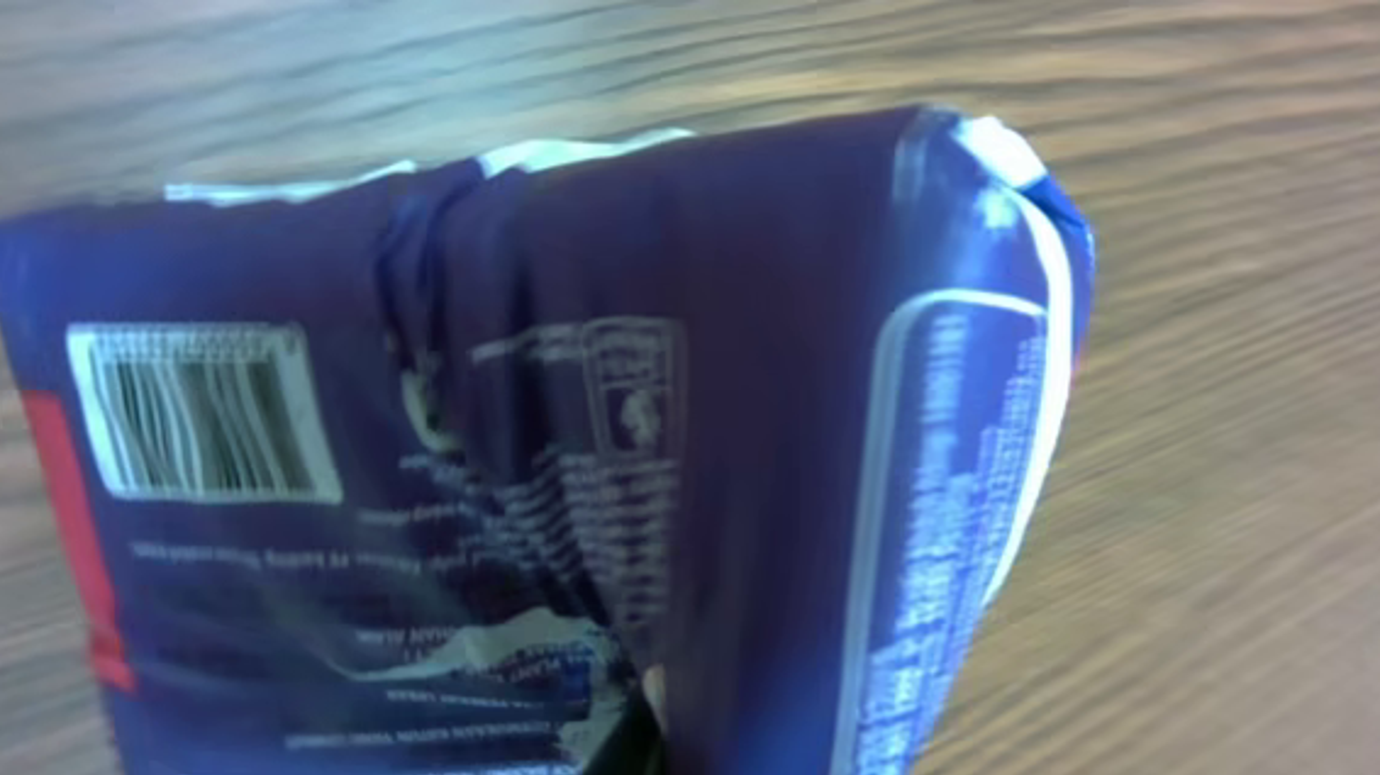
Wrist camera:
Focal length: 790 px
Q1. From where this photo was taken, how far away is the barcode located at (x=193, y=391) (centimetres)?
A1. Roughly 12.0 cm.

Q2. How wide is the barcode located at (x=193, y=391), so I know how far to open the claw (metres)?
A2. Maybe 0.037 m.

